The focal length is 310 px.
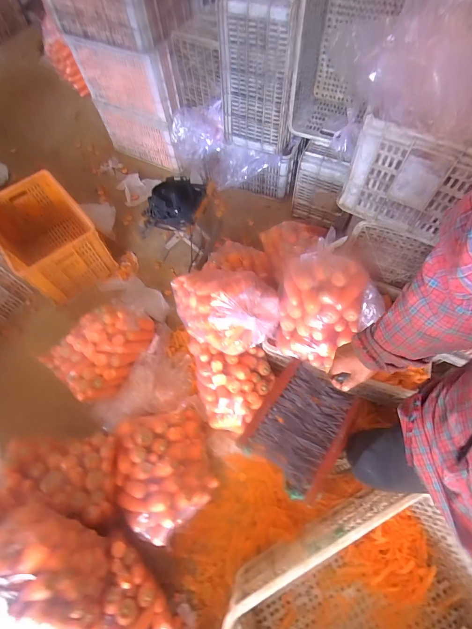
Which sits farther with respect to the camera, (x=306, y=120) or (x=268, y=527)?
(x=306, y=120)

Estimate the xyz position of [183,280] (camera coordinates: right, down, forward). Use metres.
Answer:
(-0.184, -0.120, 1.066)

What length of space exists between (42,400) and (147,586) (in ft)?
3.02

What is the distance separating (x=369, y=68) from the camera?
0.68 m

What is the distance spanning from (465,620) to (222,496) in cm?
76.1

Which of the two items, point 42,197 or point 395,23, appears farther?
point 42,197

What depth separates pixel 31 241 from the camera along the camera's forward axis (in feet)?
5.39

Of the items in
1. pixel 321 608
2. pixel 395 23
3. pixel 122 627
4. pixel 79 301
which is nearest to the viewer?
pixel 395 23

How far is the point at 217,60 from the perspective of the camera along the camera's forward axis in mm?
1406

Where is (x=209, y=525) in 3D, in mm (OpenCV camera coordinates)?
(-86, 688, 998)

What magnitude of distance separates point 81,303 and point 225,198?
3.048 ft

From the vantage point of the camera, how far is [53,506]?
852 mm

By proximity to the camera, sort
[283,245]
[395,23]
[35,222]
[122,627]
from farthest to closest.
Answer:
[35,222] → [283,245] → [122,627] → [395,23]

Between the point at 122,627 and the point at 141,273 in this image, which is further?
the point at 141,273

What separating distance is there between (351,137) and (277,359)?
0.70 metres

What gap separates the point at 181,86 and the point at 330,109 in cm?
77.8

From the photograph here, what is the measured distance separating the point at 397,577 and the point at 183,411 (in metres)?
0.80

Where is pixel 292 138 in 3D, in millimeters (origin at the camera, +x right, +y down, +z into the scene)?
(280, -869, 1507)

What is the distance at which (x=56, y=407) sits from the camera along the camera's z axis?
1.41 metres

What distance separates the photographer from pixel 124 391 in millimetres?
1145

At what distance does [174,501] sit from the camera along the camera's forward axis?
88.7 centimetres

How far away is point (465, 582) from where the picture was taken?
839 mm

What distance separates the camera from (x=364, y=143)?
2.389 ft
